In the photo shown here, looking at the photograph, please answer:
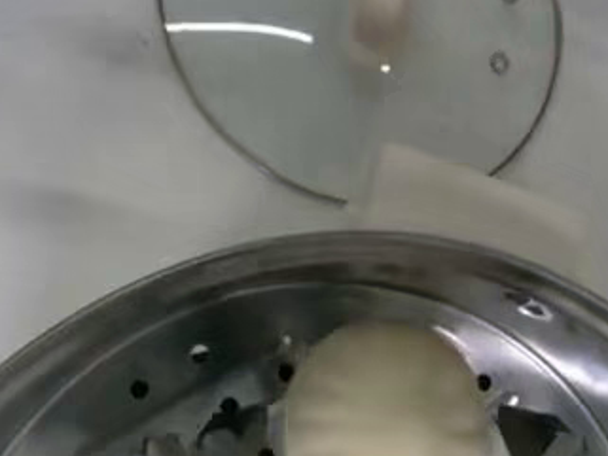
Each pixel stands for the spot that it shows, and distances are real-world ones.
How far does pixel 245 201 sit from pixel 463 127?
156 mm

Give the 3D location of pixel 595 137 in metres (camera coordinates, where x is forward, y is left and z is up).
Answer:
(0.444, -0.212, 0.066)

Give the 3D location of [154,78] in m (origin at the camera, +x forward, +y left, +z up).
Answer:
(0.406, 0.091, 0.092)

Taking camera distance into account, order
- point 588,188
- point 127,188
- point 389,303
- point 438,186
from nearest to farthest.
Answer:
point 438,186 → point 389,303 → point 127,188 → point 588,188

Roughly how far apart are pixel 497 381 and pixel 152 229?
0.231 meters

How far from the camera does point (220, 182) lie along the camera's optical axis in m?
0.397

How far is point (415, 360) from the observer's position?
221 mm

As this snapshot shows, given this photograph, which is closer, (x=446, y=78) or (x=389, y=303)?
(x=389, y=303)

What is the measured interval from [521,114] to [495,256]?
0.832ft

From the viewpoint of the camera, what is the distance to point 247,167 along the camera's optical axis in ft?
1.316

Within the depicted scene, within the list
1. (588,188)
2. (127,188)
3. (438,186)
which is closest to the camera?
(438,186)

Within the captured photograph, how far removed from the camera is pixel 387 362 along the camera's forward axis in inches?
8.71

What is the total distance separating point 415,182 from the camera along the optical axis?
206 mm

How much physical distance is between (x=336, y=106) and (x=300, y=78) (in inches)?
1.15

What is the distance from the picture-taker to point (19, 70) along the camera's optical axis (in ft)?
1.295

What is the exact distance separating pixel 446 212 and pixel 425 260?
24 mm

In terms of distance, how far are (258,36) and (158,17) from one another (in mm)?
63

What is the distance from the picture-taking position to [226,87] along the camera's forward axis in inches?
16.05

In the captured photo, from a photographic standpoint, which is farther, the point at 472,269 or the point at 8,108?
the point at 8,108

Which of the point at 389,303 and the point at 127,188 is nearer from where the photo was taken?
the point at 389,303

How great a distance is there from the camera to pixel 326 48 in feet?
1.387

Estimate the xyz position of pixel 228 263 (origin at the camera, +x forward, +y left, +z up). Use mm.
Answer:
(208, 24, -12)

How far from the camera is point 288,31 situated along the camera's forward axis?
42.2 centimetres
